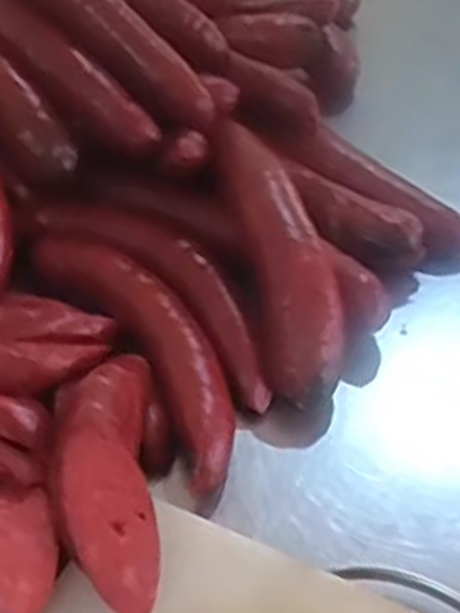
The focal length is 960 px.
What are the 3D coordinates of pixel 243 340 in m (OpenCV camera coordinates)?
(0.007, 0.020, 0.549)

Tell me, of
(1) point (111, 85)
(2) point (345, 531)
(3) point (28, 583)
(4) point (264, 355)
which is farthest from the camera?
(1) point (111, 85)

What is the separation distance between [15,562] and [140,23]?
1.197 feet

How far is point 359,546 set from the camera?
47.8 cm

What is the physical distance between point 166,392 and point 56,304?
4.27 inches

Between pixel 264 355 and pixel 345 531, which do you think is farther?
pixel 264 355

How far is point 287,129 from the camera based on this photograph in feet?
2.258

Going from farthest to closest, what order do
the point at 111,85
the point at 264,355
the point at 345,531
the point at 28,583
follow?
the point at 111,85 → the point at 264,355 → the point at 345,531 → the point at 28,583

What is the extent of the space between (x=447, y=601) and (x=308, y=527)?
0.253ft

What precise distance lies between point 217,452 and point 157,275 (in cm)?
14.2

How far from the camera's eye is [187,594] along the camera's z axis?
42.2 centimetres

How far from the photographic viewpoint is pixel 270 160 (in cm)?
59.4

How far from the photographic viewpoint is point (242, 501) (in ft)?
1.663

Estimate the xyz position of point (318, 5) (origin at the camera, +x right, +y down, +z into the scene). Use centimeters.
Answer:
(6.9, -24.0, 77.4)

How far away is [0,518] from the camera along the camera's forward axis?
44.2 cm

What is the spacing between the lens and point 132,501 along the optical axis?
17.53 inches

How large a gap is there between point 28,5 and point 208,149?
158mm

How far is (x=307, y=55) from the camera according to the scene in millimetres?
767

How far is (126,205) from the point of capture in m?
0.654

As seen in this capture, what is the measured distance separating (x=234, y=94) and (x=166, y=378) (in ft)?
0.736

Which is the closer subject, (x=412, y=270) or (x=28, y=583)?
(x=28, y=583)

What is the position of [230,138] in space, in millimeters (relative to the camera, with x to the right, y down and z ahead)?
(0, -109, 626)
